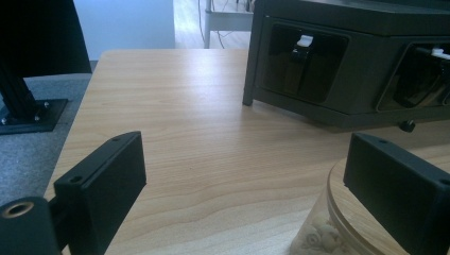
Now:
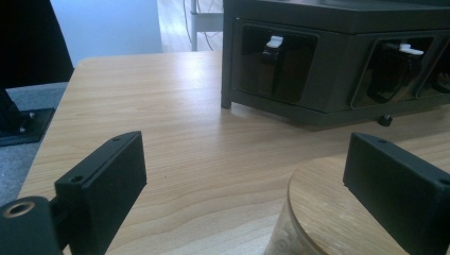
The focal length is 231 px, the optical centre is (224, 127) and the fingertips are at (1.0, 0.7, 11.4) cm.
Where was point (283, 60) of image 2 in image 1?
[310, 60]
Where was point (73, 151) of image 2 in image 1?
[100, 138]
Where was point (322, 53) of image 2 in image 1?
[352, 55]
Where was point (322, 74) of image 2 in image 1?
[349, 76]
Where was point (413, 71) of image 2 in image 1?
[444, 77]
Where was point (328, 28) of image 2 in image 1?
[361, 29]
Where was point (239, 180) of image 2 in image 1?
[263, 175]
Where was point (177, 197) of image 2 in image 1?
[203, 188]
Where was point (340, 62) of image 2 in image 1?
[369, 64]
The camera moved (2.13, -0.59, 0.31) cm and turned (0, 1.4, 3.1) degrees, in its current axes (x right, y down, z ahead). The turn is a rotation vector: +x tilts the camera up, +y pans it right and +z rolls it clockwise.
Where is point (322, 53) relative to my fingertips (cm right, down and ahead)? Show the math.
Same point in image 1: (352, 55)
Lens distortion: small
Without the rotation = (352, 55) rotated by (0, -1.4, -3.1) degrees = (341, 49)
Parallax in x = 341 - 322 = 19 px
Pixels from centre = 341 - 224 = 117 px
Depth = (focal length × move right - pixels from centre × move ahead) / parallax = (231 × 2.13 - 117 × 0.31) / 19 = (492.03 - 36.27) / 19 = 455.76 / 19 = 24.0 cm
Right of the camera = (x - centre x) × depth / focal length = (322 - 224) × 24.0 / 231 = 10.2 cm
Down from the camera = (y - centre y) × depth / focal length = (53 - 127) × 24.0 / 231 = -7.7 cm
From the fingertips = (right, down, depth) - fingertips = (10.2, -7.7, 24.0) - (1.0, 0.7, 11.4) = (9.2, -8.4, 12.6) cm
Would the fingertips close on that exact spot? no
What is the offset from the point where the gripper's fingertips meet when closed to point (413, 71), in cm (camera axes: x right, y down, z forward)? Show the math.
Same point in image 1: (444, 77)
Lens distortion: small
Without the rotation = (444, 77) rotated by (0, -1.4, -3.1) degrees = (431, 67)
Parallax in x = 431 - 413 = 18 px
Pixels from centre = 431 - 224 = 207 px
Depth = (focal length × move right - pixels from centre × move ahead) / parallax = (231 × 2.13 - 207 × 0.31) / 18 = (492.03 - 64.17) / 18 = 427.86 / 18 = 23.8 cm
Right of the camera ≈ 19.7 cm
Down from the camera ≈ -5.8 cm
From the fingertips = (right, down, depth) - fingertips = (19.7, -5.8, 23.8) - (1.0, 0.7, 11.4) = (18.7, -6.5, 12.4) cm
Would the fingertips close on that exact spot? no
